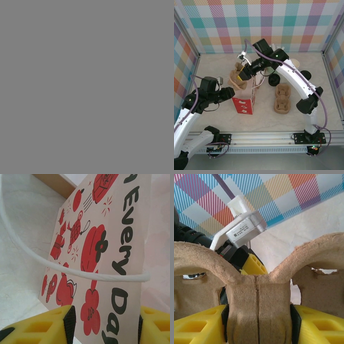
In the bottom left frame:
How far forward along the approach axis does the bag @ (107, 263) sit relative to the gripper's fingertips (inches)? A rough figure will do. Roughly 1 inch ahead of the tips.
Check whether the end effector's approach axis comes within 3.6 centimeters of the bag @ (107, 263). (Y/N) Y
